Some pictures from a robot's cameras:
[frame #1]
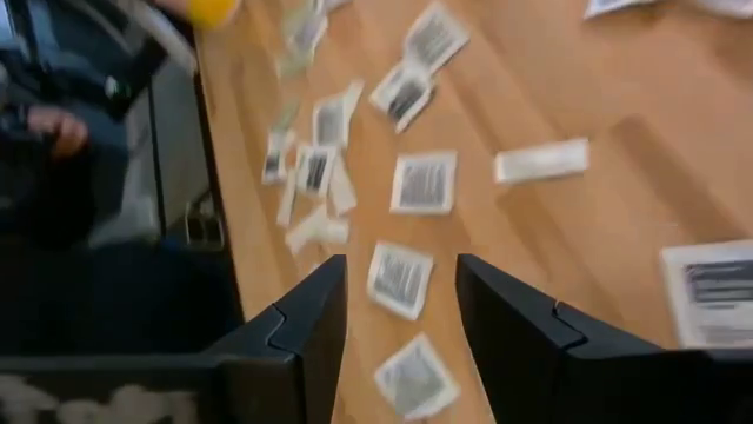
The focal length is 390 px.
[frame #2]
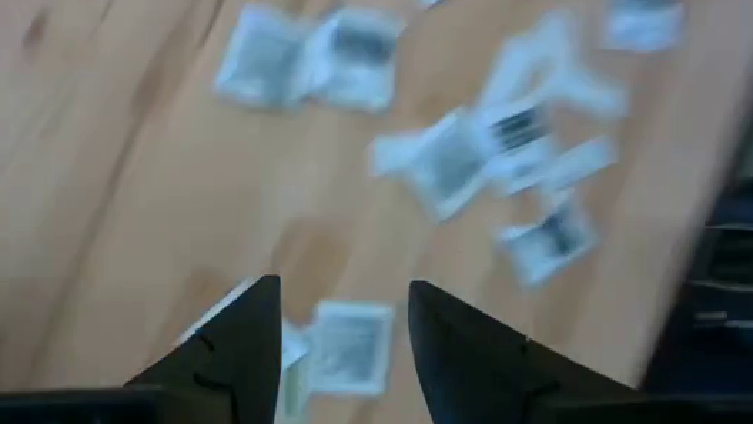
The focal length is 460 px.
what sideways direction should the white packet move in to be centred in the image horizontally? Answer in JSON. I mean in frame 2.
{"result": "right"}
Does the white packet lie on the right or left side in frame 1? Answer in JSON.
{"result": "right"}
